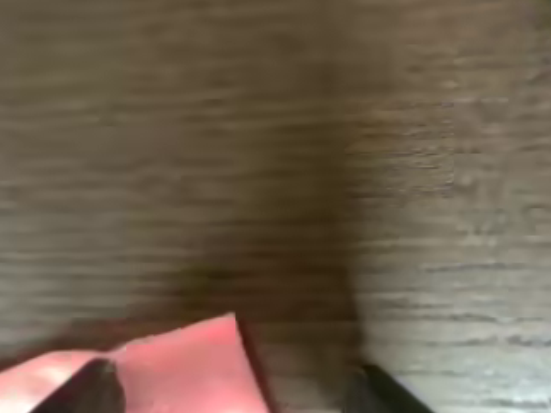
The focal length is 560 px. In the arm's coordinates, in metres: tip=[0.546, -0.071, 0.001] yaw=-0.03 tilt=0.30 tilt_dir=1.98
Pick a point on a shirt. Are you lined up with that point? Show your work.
Shirt: at (200, 367)
Going straight down, the gripper lands at: (233, 374)
Gap right in the picture ~ -0.006 m
Gap up in the picture ~ 0.001 m
Picture right, in the arm's axes = (cos(yaw), sin(yaw)) = (cos(-0.03), sin(-0.03)) = (1.000, -0.030)
Picture up, in the arm's axes = (-sin(yaw), cos(yaw)) = (0.030, 1.000)
Move = gap right * picture right + gap up * picture up = -0.006 * (1.000, -0.030) + 0.001 * (0.030, 1.000) = (-0.006, 0.001) m
Goal = tip + move = (0.546, -0.071) + (-0.006, 0.001) = (0.540, -0.070) m
Distance to move = sqrt((-0.006)**2 + 0.001**2) = 0.006 m
Lined up (within 0.02 m)? 0.006 < 0.02, so yes
